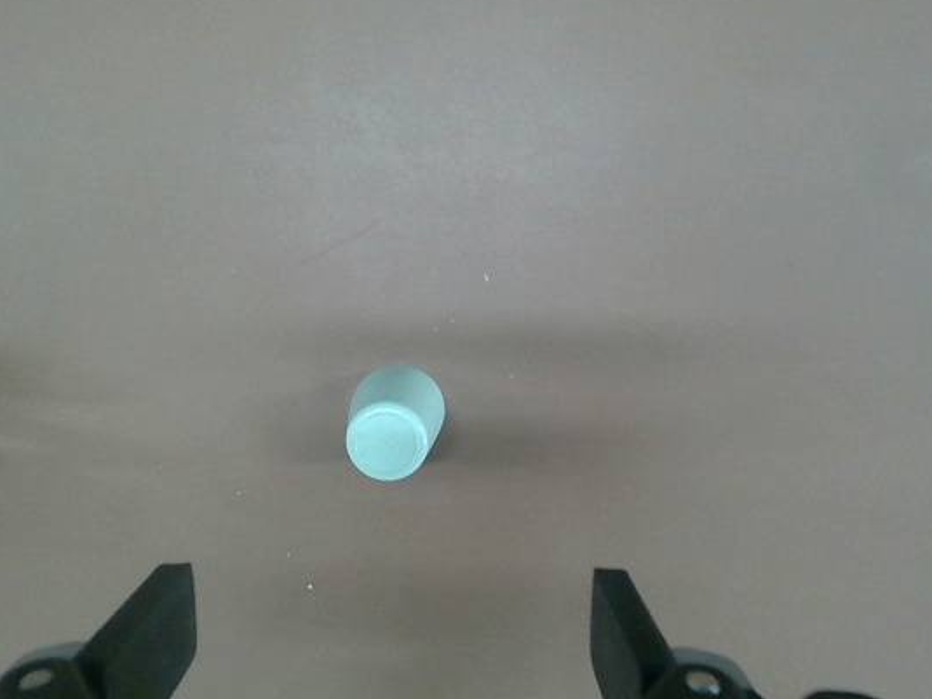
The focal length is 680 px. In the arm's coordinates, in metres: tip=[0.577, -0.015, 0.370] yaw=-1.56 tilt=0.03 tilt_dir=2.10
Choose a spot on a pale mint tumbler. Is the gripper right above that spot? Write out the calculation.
Pale mint tumbler: pixel (396, 413)
Spot straight below the gripper: (440, 352)
Error right in the picture ≈ -0.027 m
Error up in the picture ≈ -0.029 m
Picture right, in the arm's axes = (cos(yaw), sin(yaw)) = (cos(-1.56), sin(-1.56)) = (0.011, -1.000)
Picture up, in the arm's axes = (-sin(yaw), cos(yaw)) = (1.000, 0.011)
Move = error right · picture right + error up · picture up = -0.027 · (0.011, -1.000) + (-0.029) · (1.000, 0.011) = (-0.029, 0.027) m
Goal = tip + move = (0.577, -0.015) + (-0.029, 0.027) = (0.548, 0.012) m
Length of the move = √((-0.029)² + 0.027²) = 0.040 m
Lined up (within 0.02 m)? 0.040 ≥ 0.02, so no
